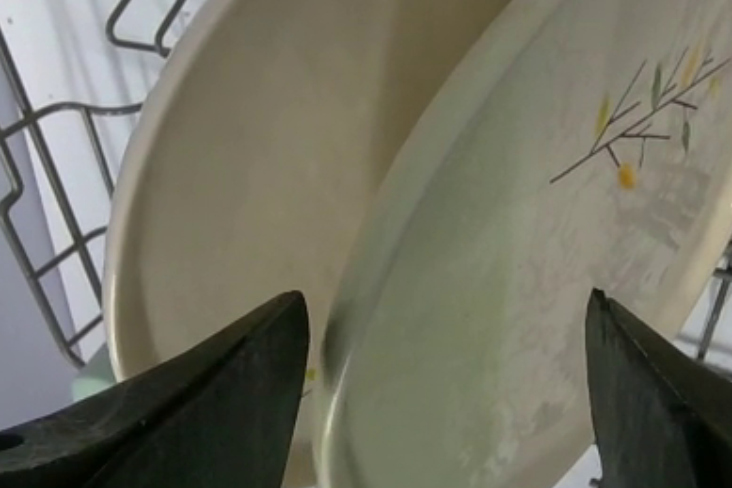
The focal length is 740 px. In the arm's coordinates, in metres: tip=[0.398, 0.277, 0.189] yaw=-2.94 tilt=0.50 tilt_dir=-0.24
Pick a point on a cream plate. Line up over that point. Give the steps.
Cream plate: pixel (582, 159)
Spot straight below the gripper: (498, 243)
Gap right in the picture ≈ 0.008 m
Gap up in the picture ≈ 0.006 m
Picture right, in the arm's axes = (cos(yaw), sin(yaw)) = (cos(-2.94), sin(-2.94)) = (-0.980, -0.200)
Picture up, in the arm's axes = (-sin(yaw), cos(yaw)) = (0.200, -0.980)
Move = gap right · picture right + gap up · picture up = 0.008 · (-0.980, -0.200) + 0.006 · (0.200, -0.980) = (-0.007, -0.007) m
Goal = tip + move = (0.398, 0.277) + (-0.007, -0.007) = (0.391, 0.270) m
Distance to move = √((-0.007)² + (-0.007)²) = 0.010 m
Already lined up (within 0.02 m)? 0.010 < 0.02, so yes
